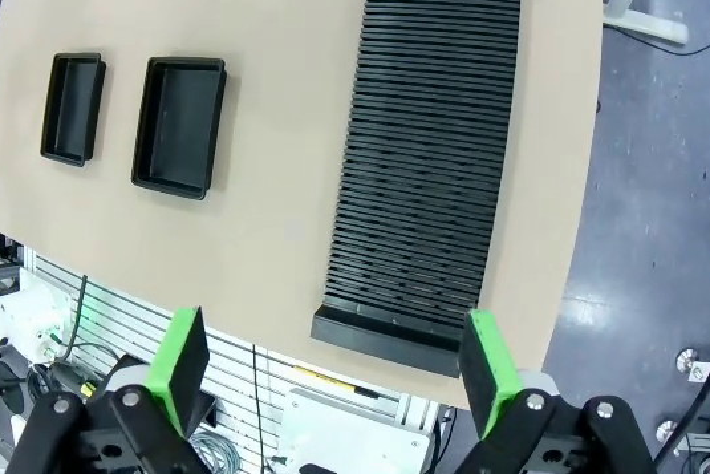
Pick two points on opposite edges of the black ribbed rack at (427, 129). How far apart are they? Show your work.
True size ≈ 17.6 cm
Edges: (348, 136), (503, 158)
Size in the image = sqrt((503 - 348)^2 + (158 - 136)^2) = 157 px
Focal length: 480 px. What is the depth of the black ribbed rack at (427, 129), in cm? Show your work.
Depth = focal length * true size / size in the image = 480 * 17.6 / 157 = 53.8 cm
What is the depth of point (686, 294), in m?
1.10
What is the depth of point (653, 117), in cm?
113.9
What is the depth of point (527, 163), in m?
0.48
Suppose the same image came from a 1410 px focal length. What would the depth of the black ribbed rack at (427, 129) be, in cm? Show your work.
Depth = focal length * true size / size in the image = 1410 * 17.6 / 157 = 158.1 cm
